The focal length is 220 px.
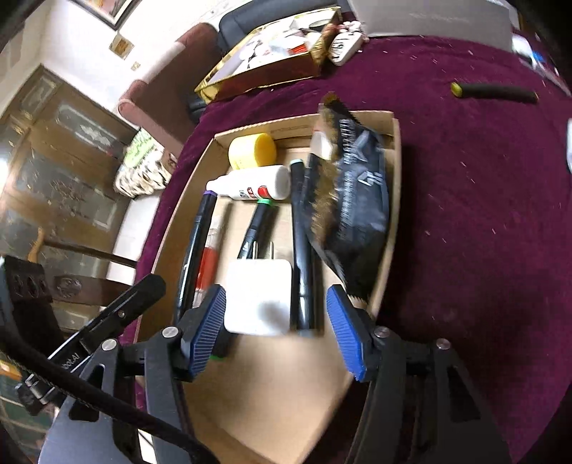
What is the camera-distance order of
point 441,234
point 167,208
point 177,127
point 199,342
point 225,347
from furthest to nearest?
point 177,127, point 167,208, point 225,347, point 441,234, point 199,342

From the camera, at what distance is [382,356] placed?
0.061 metres

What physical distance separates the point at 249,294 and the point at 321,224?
0.072 metres

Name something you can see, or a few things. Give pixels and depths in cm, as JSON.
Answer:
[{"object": "white charger", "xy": [258, 296], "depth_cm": 14.5}]

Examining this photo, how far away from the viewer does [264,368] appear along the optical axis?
149 mm

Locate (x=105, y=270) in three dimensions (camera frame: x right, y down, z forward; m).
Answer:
(-2.230, 0.464, 2.228)

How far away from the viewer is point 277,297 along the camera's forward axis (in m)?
0.139

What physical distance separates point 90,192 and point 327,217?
3175 mm

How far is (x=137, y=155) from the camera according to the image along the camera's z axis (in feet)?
5.687

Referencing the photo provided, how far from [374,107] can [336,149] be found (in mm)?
117

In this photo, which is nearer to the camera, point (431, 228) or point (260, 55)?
point (431, 228)

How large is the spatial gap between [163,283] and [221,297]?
0.193 feet

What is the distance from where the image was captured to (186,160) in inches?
12.23

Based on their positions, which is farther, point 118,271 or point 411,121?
point 118,271

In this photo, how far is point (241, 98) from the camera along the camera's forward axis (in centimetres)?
30.7

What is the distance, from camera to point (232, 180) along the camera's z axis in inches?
7.75

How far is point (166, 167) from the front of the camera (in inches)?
54.61

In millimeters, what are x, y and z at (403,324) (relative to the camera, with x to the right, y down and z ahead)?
(82, 57, 116)
